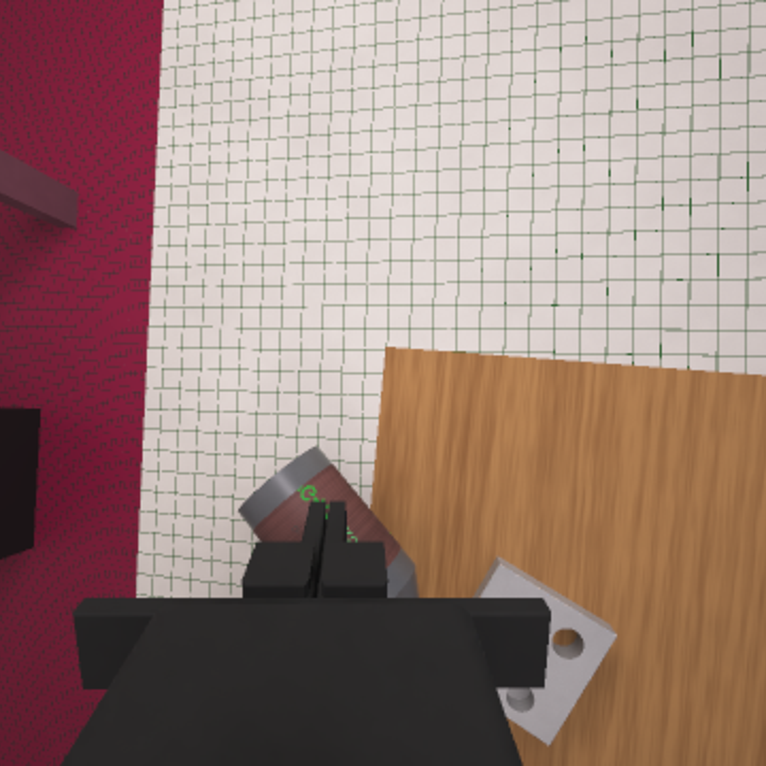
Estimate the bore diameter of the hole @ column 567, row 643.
1.8 cm.
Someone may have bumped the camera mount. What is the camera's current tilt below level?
82 deg.
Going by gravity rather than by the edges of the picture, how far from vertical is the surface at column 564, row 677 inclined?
90 deg.
